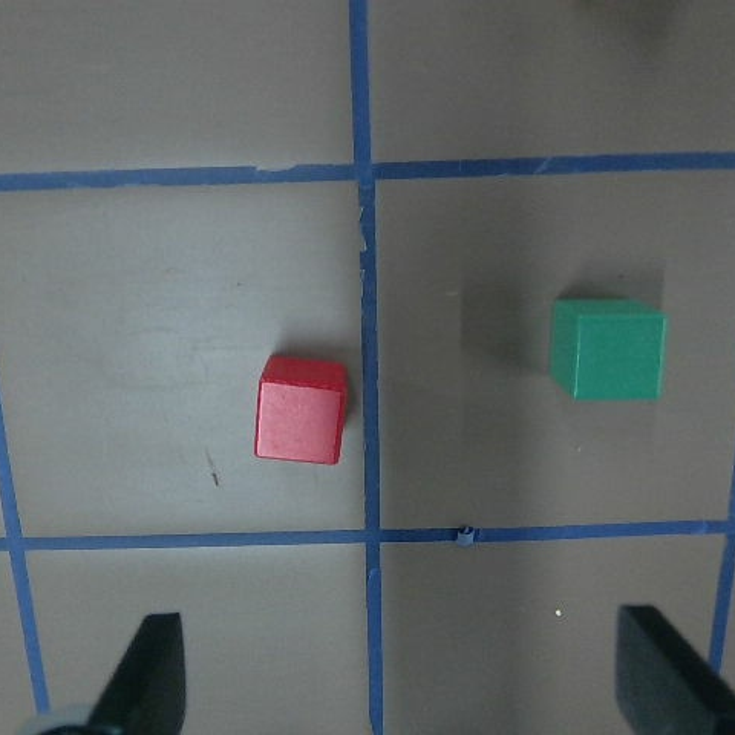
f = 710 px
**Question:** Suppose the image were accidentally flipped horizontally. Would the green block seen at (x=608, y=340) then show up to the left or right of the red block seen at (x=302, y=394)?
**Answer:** left

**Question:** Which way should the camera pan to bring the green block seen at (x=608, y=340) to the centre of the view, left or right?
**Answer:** right

